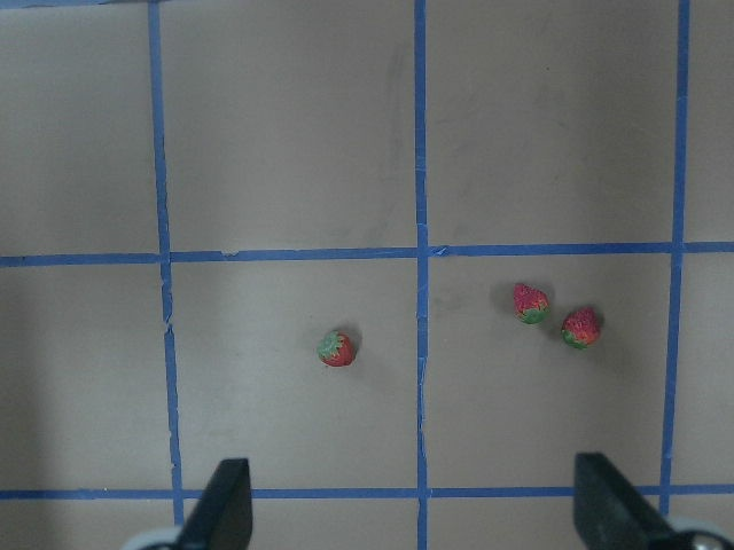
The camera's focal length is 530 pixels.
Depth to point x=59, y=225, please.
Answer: 19.6 in
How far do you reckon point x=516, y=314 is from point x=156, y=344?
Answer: 13.3 in
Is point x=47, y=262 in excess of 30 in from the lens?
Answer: nope
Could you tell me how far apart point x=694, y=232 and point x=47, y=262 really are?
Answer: 23.7 in
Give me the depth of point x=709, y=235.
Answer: 19.1 in
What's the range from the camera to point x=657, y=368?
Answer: 19.7 in
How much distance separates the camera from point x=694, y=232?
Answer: 19.1 in
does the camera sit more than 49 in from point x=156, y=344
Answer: nope
